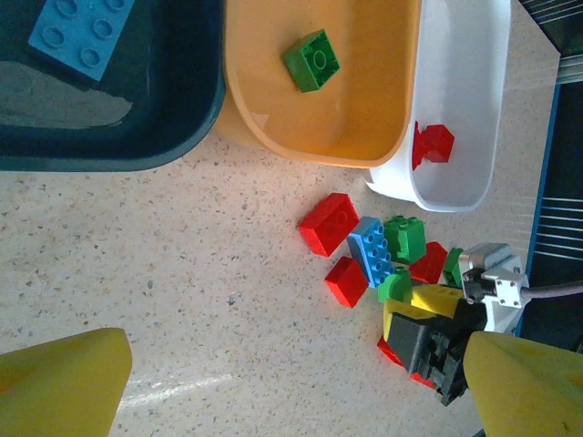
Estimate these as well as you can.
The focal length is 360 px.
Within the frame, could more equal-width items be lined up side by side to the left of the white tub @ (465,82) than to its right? yes
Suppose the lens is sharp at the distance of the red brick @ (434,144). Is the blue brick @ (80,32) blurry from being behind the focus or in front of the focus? in front of the focus
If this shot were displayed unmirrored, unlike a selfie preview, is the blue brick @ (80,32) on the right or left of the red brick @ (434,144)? left
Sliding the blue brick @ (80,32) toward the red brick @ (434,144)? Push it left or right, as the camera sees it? right
